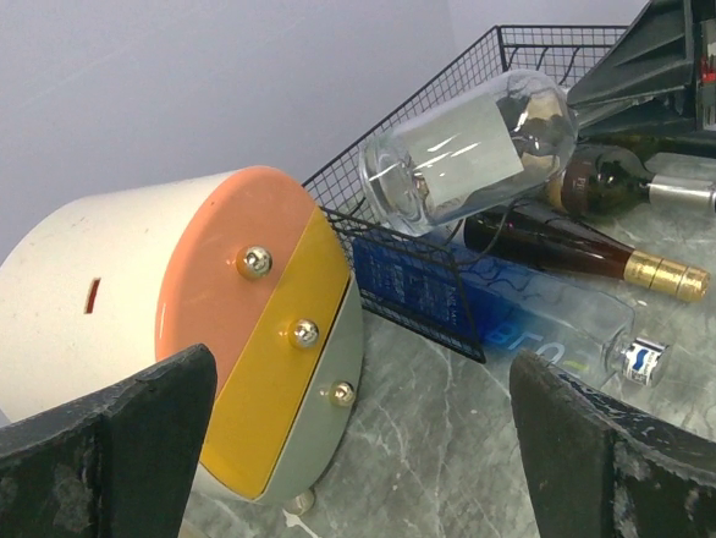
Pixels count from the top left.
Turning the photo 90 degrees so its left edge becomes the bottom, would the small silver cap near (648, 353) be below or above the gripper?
Above
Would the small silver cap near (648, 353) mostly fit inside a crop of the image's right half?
Yes
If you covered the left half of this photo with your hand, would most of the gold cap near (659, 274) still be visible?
Yes
